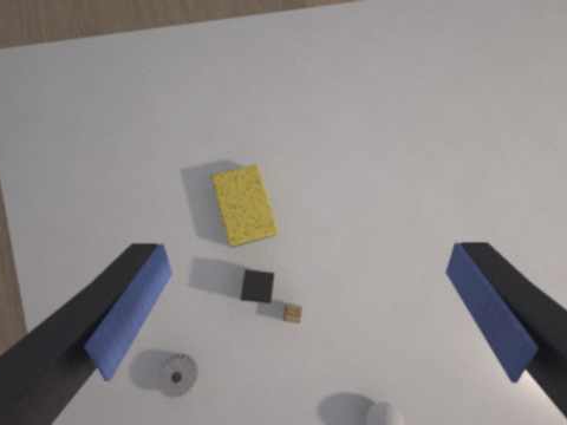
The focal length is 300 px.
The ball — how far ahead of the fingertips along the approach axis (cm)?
~10.0 cm.

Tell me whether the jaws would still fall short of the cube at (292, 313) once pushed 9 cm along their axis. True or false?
True.

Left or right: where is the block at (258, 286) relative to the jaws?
Left.

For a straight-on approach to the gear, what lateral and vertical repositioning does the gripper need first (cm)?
Left 14.5 cm and down 25.9 cm.

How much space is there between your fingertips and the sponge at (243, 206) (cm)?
~29.2 cm.

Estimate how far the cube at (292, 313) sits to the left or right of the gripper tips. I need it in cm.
Left 1.6 cm.

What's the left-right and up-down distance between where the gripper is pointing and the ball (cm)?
Right 9.0 cm and down 30.4 cm.

